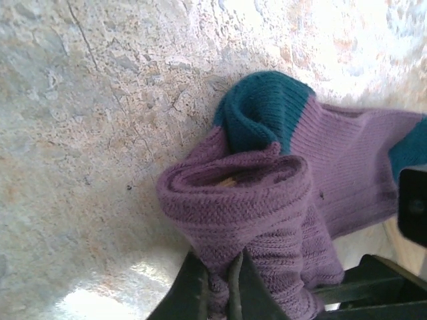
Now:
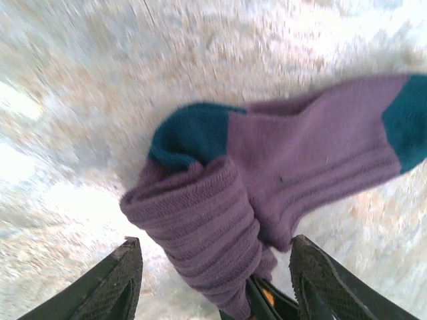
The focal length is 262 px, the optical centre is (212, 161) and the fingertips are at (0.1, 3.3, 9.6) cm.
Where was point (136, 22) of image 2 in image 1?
[68, 64]
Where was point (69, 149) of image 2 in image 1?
out of view
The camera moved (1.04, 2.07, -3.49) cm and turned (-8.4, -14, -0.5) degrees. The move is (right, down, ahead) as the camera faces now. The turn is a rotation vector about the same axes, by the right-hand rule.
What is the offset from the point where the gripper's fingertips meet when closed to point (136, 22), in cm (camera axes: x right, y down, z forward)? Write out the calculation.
In image 1: (68, 64)
Lens distortion: small
Without the rotation = (68, 64) rotated by (8.4, 14, 0.5) degrees = (138, 29)
Disparity in y = 29 − 22 = 7 px, too small to triangulate
Estimated depth ≈ 10.5 cm
Right of the camera = (x − centre x) × depth ÷ focal length = (136 − 212) × 10.5 ÷ 262 = -3.0 cm
Down from the camera = (y − centre y) × depth ÷ focal length = (22 − 161) × 10.5 ÷ 262 = -5.6 cm
Offset = (right, down, depth) − fingertips = (-3.0, -5.6, 10.5) − (0.1, 3.3, 9.6) = (-3.1, -8.9, 0.9) cm
Between the fingers? no
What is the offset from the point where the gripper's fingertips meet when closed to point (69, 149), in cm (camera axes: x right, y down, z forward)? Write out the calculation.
In image 1: out of view, so can't triangulate
Estimated depth ≈ 11.3 cm
Right of the camera = (x − centre x) × depth ÷ focal length = (69 − 212) × 11.3 ÷ 262 = -6.2 cm
Down from the camera = (y − centre y) × depth ÷ focal length = (149 − 161) × 11.3 ÷ 262 = -0.5 cm
Offset = (right, down, depth) − fingertips = (-6.2, -0.5, 11.3) − (0.1, 3.3, 9.6) = (-6.3, -3.8, 1.7) cm
Between the fingers? no
